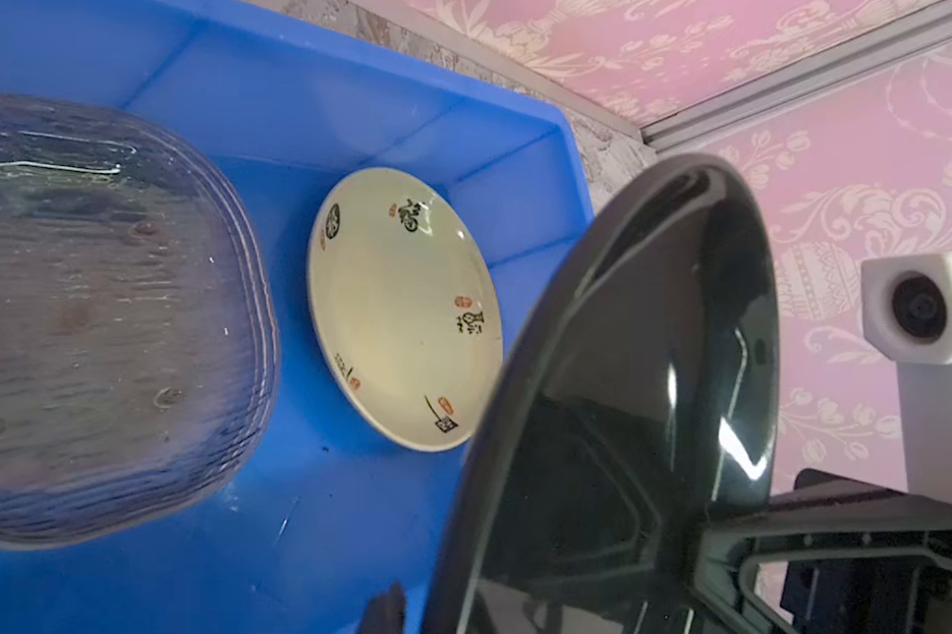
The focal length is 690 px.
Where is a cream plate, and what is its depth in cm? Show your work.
Pixel: (400, 307)
Edge pixels: (361, 170), (449, 450)
Size in pixels = √((449 - 361)² + (450 - 170)²) = 294 px
Physical size ≈ 15.1 cm
Depth = focal length × physical size / size in pixels = 690 × 15.1 / 294 = 35.4 cm
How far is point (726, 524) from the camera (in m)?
0.18
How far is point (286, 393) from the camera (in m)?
0.32
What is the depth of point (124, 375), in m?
0.26
